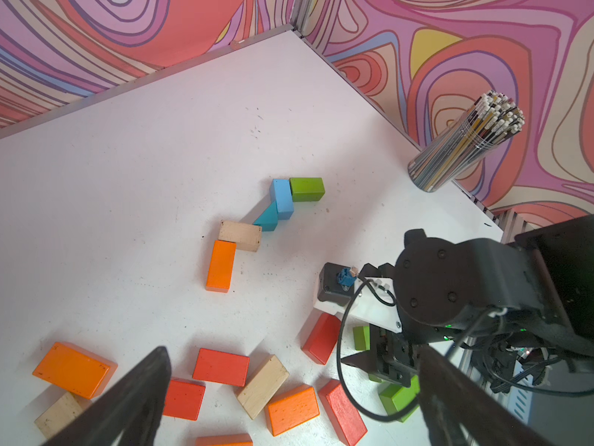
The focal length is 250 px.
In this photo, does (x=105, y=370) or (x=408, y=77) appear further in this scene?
(x=408, y=77)

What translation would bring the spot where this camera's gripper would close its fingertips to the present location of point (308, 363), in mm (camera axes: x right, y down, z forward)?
(17, 130, 246)

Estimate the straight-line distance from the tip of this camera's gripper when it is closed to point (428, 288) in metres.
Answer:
0.132

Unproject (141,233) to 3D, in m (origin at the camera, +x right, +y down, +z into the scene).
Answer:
(-0.214, 0.014, 0.337)

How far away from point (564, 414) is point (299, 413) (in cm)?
49.0

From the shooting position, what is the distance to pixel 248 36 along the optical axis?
23.43 inches

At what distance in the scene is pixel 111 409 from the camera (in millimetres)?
65

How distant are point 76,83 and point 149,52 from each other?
0.426 ft

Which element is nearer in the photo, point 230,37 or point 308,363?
point 308,363

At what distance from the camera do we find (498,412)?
0.215 feet

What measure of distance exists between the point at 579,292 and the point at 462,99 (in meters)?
0.533

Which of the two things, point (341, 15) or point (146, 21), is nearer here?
point (146, 21)

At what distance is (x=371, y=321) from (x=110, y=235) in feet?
1.120

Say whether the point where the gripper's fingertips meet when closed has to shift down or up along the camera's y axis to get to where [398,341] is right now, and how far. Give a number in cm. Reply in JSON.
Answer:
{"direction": "down", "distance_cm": 6.4}

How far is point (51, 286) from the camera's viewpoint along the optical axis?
284mm

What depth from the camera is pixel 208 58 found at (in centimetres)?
51.5

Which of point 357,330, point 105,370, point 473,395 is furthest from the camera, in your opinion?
point 357,330

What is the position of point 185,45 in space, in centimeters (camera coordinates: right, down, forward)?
(-22.3, -33.0, 48.5)

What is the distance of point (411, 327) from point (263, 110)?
1.436 feet

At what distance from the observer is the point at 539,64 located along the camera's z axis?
45.9 centimetres

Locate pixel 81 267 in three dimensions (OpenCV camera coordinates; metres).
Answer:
(-0.266, 0.051, 0.300)

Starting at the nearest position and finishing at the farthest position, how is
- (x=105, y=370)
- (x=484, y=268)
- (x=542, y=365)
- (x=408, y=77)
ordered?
(x=484, y=268), (x=105, y=370), (x=542, y=365), (x=408, y=77)

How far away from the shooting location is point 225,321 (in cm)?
32.9

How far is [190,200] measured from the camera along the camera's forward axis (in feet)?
1.241

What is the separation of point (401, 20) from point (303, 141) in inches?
13.83

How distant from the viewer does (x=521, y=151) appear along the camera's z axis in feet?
1.797

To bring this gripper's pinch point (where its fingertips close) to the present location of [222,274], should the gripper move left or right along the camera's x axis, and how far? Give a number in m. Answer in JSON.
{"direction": "left", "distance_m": 0.095}
